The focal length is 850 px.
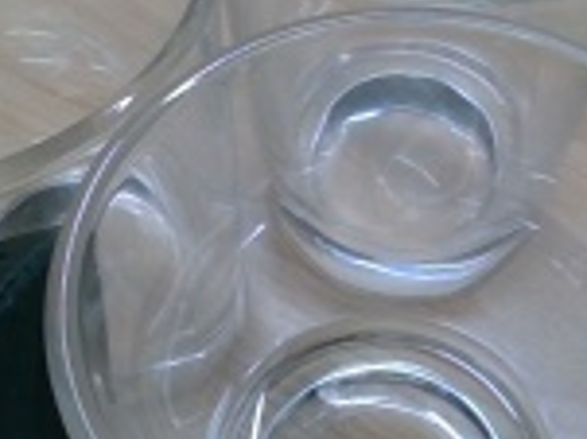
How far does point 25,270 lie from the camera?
0.078m

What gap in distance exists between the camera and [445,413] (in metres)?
0.156

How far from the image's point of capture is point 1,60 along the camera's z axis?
219 mm

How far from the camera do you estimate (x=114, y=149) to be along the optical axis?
83 millimetres

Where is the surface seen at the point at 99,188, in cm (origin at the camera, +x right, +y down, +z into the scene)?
(-1.8, -0.3, 8.1)

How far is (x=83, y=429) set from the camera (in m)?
0.069

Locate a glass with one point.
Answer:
[421, 347]

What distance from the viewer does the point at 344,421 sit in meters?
0.158

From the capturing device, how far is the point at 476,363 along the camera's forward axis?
15.2 centimetres

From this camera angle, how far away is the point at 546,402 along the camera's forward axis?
0.140 metres
